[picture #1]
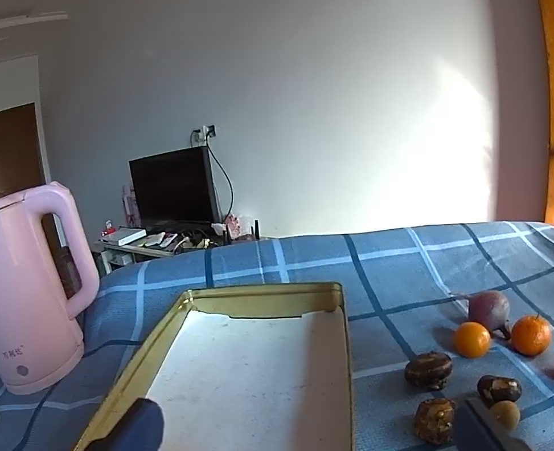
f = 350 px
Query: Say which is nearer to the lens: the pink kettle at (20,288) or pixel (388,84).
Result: the pink kettle at (20,288)
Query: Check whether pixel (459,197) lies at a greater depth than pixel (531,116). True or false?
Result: true
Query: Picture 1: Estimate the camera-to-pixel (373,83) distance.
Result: 1.35 meters
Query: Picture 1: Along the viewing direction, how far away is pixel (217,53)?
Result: 1.78 meters
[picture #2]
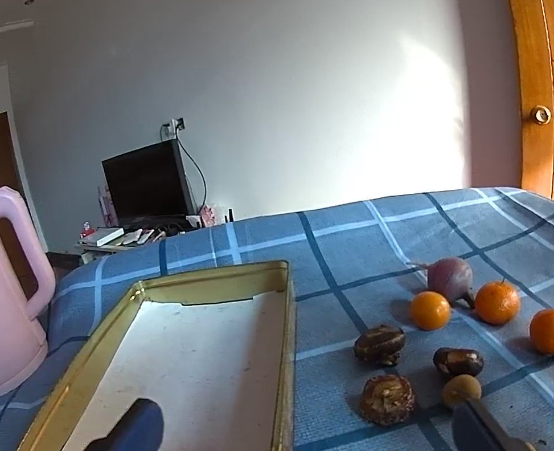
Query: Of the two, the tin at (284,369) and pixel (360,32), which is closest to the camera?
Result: the tin at (284,369)
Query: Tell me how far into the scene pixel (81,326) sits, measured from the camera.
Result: 0.40 meters
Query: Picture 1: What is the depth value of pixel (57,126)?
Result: 3.28 meters
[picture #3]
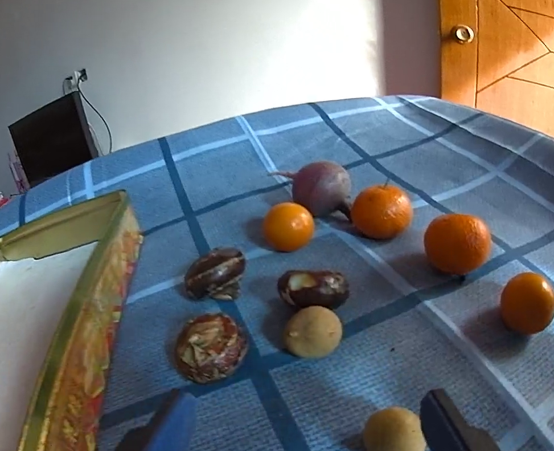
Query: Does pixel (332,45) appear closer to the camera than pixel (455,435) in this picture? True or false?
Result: false
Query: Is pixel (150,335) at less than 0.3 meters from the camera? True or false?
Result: true
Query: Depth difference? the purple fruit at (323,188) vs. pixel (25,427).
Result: 0.19 meters
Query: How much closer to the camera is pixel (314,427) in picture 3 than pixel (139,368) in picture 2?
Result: 0.17 meters
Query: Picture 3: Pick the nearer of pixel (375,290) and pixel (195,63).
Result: pixel (375,290)
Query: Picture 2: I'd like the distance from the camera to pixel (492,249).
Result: 0.41 meters
